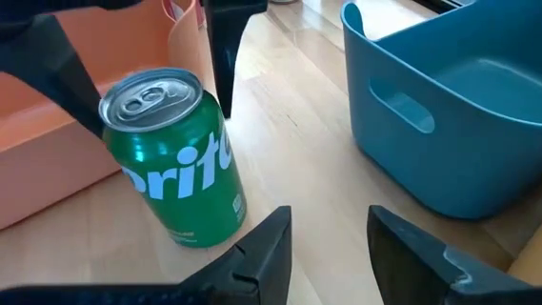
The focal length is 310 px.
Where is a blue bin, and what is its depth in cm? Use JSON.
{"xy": [479, 87], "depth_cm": 35.8}
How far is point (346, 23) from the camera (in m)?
0.22
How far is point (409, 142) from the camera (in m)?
0.22
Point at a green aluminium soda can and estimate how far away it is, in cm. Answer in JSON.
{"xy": [166, 138], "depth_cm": 15.5}
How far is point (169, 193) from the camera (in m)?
0.18
